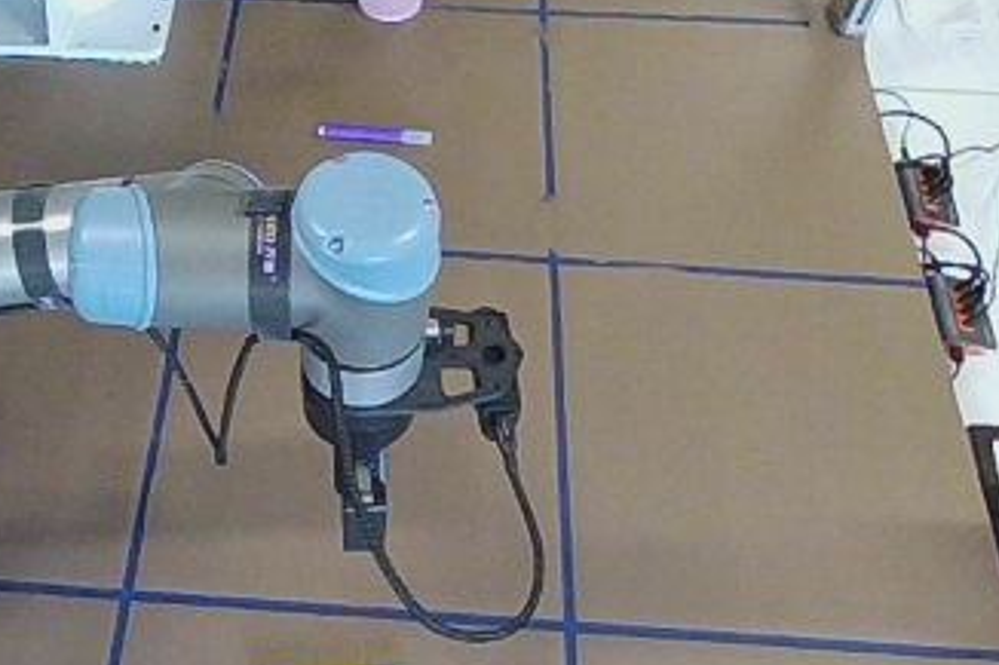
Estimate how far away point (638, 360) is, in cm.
116.7
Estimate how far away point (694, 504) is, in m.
1.075
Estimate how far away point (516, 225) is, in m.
1.268
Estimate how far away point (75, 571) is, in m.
1.034
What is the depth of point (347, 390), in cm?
65.7
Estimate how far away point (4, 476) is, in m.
1.090
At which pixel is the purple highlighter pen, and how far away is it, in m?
(406, 136), 1.339 m
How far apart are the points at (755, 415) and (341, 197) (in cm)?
71.5
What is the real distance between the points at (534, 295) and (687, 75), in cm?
39.9
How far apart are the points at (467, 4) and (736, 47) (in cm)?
34.5
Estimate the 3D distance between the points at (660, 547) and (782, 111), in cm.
59.9
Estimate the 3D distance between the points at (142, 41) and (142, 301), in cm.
89.1
